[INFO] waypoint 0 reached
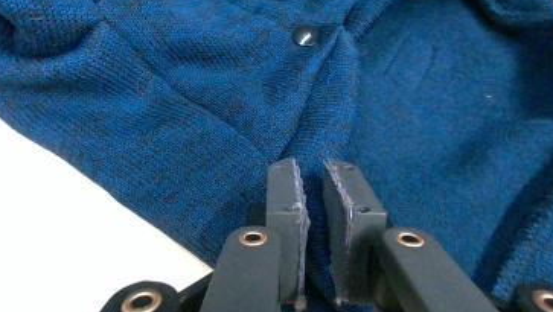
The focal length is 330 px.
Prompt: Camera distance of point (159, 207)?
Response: 3.9 inches

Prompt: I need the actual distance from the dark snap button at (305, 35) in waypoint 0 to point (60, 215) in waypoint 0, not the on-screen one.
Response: 4.6 inches

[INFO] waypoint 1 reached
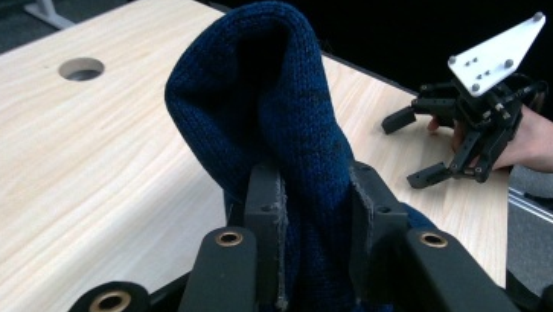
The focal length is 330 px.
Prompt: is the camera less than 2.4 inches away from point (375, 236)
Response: nope

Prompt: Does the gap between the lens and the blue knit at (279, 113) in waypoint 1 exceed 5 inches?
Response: nope

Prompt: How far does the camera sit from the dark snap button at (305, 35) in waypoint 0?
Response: 5.5 inches

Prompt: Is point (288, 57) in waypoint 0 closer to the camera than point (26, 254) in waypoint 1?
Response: yep

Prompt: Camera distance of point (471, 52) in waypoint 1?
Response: 12.2 inches

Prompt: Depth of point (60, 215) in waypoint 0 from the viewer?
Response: 4.8 inches

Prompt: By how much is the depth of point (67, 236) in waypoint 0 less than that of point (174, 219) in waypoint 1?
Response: 6.8 inches

